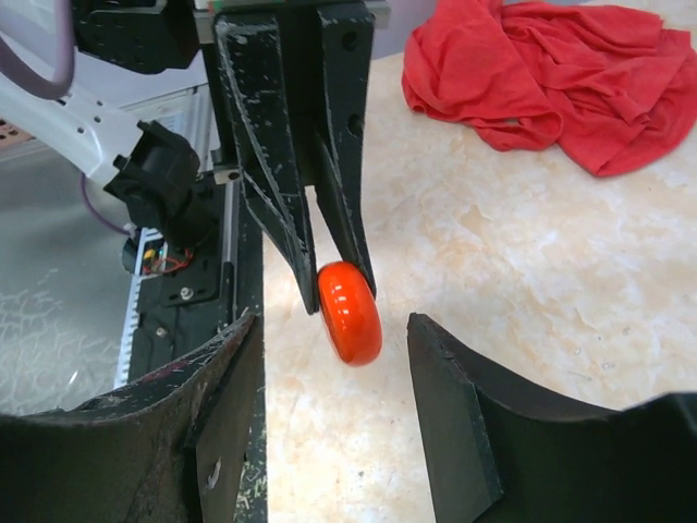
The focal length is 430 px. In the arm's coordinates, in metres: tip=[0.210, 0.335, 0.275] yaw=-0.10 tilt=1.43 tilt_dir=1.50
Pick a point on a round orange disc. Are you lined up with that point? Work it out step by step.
Round orange disc: pixel (350, 311)
Where the gripper would land, going straight down: (355, 360)
Offset right in the picture ≈ 0.000 m
Offset up in the picture ≈ 0.015 m
Picture right, in the arm's axes = (cos(yaw), sin(yaw)) = (cos(-0.10), sin(-0.10)) = (0.995, -0.100)
Picture up, in the arm's axes = (-sin(yaw), cos(yaw)) = (0.100, 0.995)
Move = offset right · picture right + offset up · picture up = 0.000 · (0.995, -0.100) + 0.015 · (0.100, 0.995) = (0.002, 0.015) m
Target = tip + move = (0.210, 0.335) + (0.002, 0.015) = (0.212, 0.350) m
Length of the move = √(0.002² + 0.015²) = 0.015 m
Lined up (within 0.02 m)? 0.015 < 0.02, so yes
